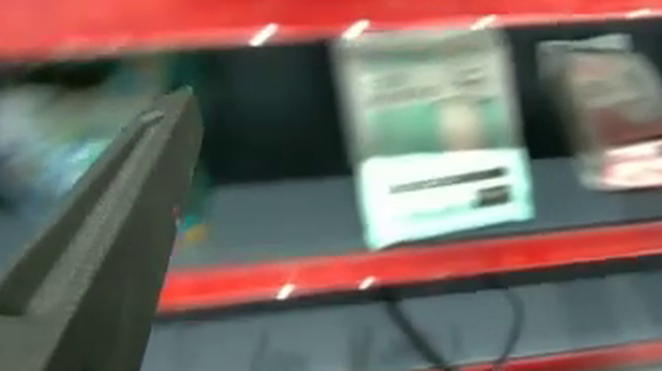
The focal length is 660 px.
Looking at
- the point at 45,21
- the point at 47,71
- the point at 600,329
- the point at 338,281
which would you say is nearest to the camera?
the point at 45,21

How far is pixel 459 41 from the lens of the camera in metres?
0.708

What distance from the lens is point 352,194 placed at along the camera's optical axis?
2.447ft

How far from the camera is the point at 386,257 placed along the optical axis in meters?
0.700

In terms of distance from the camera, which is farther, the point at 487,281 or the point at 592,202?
the point at 487,281

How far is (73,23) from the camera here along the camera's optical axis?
1.216 feet

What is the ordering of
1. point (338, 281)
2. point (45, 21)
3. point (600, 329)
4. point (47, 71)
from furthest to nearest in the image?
point (600, 329) > point (338, 281) > point (47, 71) > point (45, 21)

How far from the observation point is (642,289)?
3.515ft

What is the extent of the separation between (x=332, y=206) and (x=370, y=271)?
0.084 m

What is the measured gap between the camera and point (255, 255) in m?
0.715

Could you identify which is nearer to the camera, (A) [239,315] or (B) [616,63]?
(B) [616,63]

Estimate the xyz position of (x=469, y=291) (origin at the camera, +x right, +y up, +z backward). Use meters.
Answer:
(0.229, -0.175, -1.073)

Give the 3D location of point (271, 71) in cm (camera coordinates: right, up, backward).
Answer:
(-7.1, 13.9, -81.6)

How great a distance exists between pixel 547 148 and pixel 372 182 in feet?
0.765

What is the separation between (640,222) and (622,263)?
41.6cm

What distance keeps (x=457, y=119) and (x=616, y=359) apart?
2.085 feet

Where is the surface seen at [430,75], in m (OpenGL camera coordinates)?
(0.108, 0.116, -0.692)

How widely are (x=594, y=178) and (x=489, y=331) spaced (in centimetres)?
41.0

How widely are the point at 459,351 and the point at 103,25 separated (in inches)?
32.31

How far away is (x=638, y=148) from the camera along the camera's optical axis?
70.8 centimetres

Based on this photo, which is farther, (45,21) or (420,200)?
(420,200)

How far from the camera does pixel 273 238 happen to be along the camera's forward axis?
72.4cm

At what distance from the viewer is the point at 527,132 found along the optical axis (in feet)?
2.525
